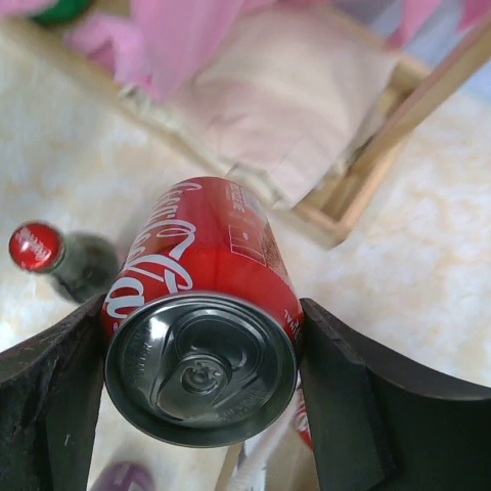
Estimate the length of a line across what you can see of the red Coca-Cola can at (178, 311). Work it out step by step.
True size ≈ 5.8 cm
Endpoints: (102, 311), (302, 311)
Size in the image = 302 - 102 = 200 px
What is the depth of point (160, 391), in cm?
11.1
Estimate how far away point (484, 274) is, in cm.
47.2
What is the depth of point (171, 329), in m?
0.106
